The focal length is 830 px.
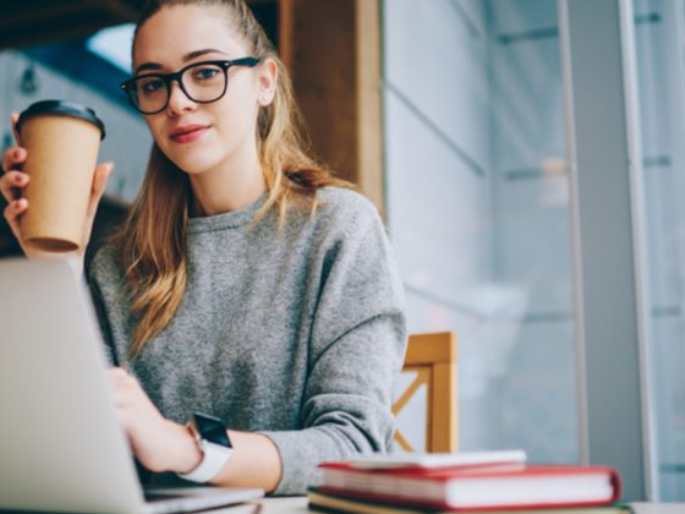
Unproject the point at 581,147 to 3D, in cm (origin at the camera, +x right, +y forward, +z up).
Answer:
(74, 263, 34)

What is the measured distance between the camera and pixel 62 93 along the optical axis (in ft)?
14.4

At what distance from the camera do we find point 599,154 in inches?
103

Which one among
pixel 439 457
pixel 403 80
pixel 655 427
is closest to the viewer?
pixel 439 457

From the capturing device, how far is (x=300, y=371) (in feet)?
3.84

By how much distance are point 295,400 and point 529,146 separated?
5.82 ft

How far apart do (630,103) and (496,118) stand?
1.39ft

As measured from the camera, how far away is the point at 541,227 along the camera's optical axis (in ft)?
8.74

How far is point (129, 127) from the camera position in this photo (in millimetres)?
4984

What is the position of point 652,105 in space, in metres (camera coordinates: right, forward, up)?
(0.94, 2.59, 0.46)

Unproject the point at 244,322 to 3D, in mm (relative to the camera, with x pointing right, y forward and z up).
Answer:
(-147, 1238, -98)

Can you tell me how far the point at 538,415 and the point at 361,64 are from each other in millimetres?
1253

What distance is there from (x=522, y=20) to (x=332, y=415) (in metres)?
2.12

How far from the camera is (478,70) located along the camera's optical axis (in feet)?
9.35

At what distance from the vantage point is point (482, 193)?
2.79 metres

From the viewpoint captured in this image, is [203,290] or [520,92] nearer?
[203,290]

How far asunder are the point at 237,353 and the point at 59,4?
3520 millimetres

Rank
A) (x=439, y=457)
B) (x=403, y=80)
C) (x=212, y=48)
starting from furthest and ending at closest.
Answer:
1. (x=403, y=80)
2. (x=212, y=48)
3. (x=439, y=457)

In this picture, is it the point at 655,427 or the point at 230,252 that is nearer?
the point at 230,252

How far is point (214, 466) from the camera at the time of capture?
803 millimetres

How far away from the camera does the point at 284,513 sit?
0.70 meters

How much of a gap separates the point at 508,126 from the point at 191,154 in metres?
1.73

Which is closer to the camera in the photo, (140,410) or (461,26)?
(140,410)
